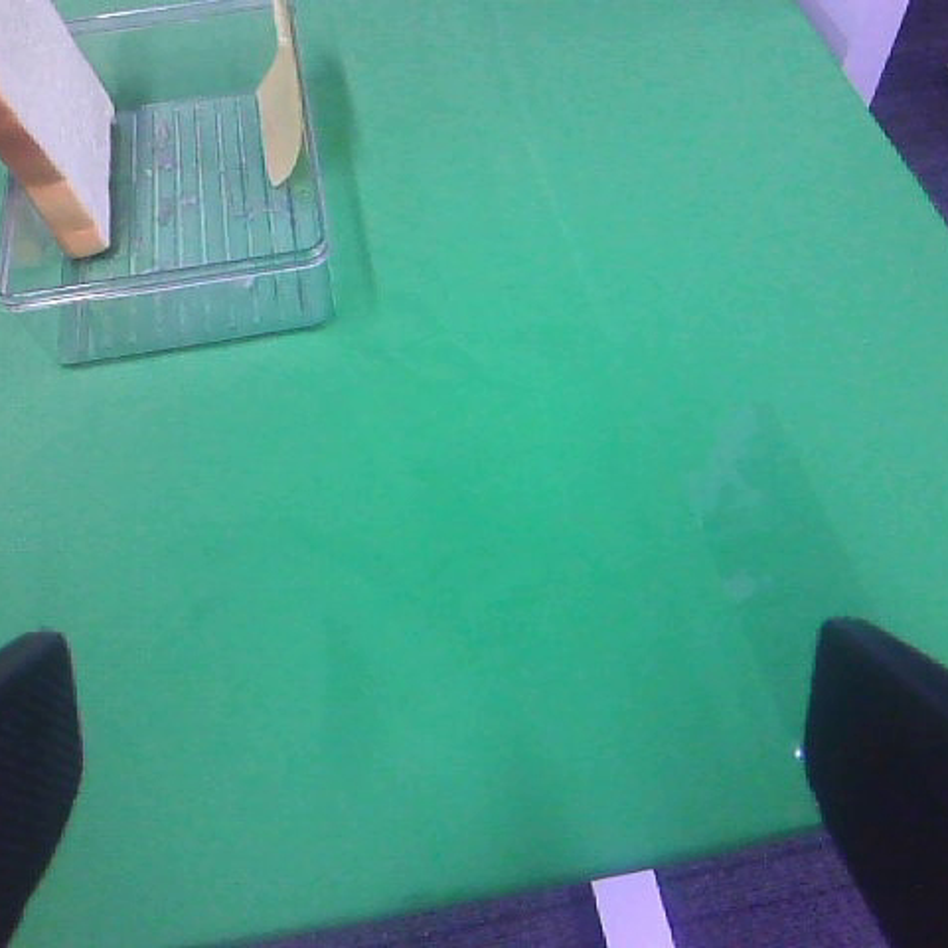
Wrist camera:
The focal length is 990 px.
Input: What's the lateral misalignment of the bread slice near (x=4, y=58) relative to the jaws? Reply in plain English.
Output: 16.3 cm to the left, roughly.
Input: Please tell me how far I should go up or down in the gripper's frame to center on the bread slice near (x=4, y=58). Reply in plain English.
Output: Roughly 7.3 cm up.
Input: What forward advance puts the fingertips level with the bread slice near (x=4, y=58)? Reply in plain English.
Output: 32.1 cm from the fingertips.
